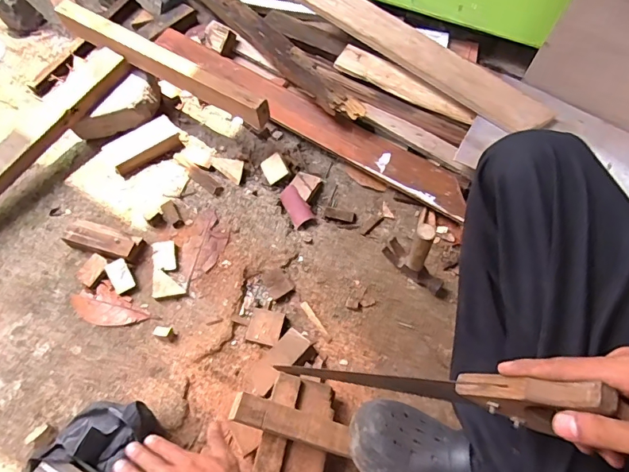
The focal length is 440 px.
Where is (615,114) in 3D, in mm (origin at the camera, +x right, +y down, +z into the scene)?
(655, -266, 969)

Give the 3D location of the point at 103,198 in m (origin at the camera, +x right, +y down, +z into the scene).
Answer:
(-0.445, -0.080, 0.939)

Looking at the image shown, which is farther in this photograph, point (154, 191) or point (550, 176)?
point (154, 191)

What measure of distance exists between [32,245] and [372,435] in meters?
0.747

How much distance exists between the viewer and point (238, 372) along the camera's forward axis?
78.7cm

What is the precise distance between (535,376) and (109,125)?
37.00 inches

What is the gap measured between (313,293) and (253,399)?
28.0 centimetres

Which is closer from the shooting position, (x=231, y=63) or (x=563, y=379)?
(x=563, y=379)

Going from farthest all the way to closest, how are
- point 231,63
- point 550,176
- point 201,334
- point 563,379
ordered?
point 231,63 > point 201,334 > point 550,176 > point 563,379

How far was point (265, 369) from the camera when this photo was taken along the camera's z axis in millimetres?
775

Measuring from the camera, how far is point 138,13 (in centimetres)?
118.7

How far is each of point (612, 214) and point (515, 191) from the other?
80 mm

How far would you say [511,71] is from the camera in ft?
3.586

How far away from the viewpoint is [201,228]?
35.52 inches

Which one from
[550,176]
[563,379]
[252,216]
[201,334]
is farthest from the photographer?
[252,216]

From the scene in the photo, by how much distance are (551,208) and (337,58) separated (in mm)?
777

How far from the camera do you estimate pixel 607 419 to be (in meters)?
0.297

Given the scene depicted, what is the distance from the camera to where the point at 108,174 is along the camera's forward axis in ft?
3.155

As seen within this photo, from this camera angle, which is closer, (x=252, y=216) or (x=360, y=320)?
(x=360, y=320)

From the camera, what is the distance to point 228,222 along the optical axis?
91.2cm

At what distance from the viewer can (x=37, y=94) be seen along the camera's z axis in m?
1.087

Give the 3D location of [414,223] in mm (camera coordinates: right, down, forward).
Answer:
(204, -25, 910)

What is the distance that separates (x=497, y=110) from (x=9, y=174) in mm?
1005
